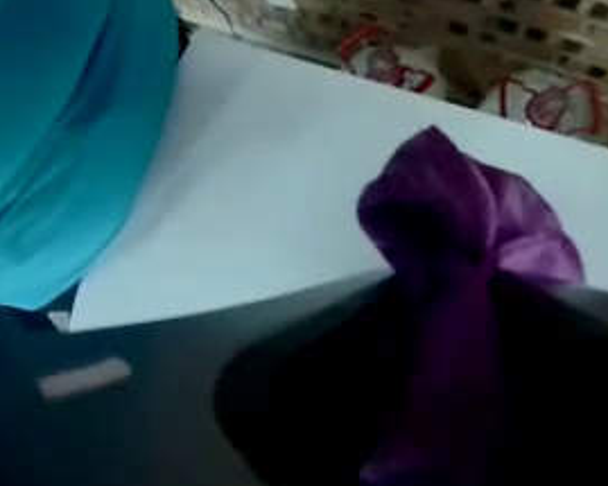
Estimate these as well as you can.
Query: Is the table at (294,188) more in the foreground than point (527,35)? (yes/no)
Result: yes
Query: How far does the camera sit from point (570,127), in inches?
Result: 18.9 inches
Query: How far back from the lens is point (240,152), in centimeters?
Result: 37.0 centimeters
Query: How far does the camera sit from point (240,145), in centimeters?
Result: 37.0 centimeters
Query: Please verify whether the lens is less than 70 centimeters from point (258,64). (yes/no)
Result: yes
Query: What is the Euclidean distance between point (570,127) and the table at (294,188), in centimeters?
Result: 53.0 centimeters
